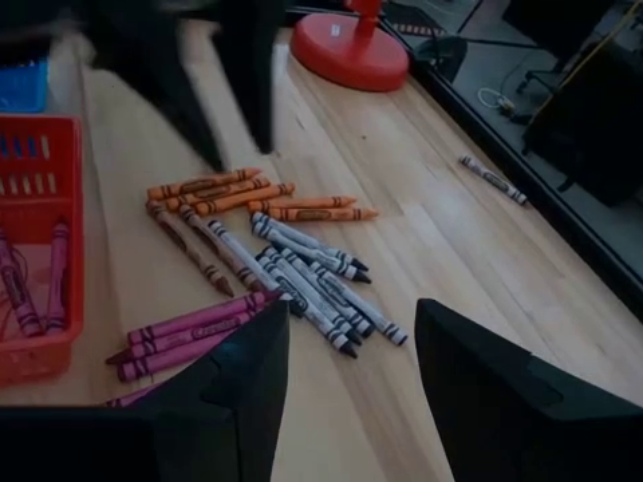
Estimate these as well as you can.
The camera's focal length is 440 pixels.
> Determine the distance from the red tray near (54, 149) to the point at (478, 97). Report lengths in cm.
259.0 centimeters
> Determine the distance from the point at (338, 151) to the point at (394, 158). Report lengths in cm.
5.8 centimeters
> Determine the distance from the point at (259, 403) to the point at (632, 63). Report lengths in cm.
240.1 centimeters
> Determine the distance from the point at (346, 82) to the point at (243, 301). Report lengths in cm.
32.2 centimeters
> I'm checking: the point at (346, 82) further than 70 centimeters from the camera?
No
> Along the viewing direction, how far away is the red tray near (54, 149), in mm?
256 millimeters
